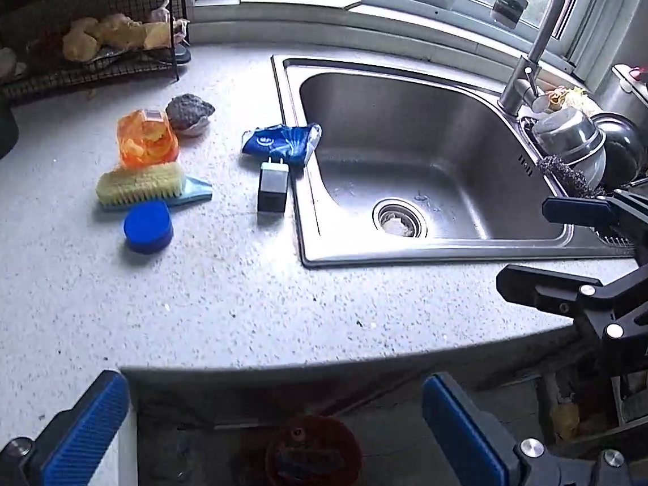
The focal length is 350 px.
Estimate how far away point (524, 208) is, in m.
0.47
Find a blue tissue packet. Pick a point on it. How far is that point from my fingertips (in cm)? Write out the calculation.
Where the fingertips would meet: pixel (271, 364), depth ≈ 13.1 cm
Blue tissue packet: pixel (284, 143), depth ≈ 35.2 cm
Ahead = object depth − fingertip depth = 35.2 − 13.1 = 22.1 cm
Right of the fingertips ≈ 1.3 cm
Down from the fingertips ≈ -17.1 cm
Distance = √(ahead² + right² + down²) = √(22.1² + 1.3² + (-17.1)²) = 28.0 cm
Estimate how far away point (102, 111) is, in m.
0.41
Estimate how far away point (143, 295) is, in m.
0.28
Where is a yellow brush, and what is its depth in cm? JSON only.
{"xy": [120, 186], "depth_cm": 30.7}
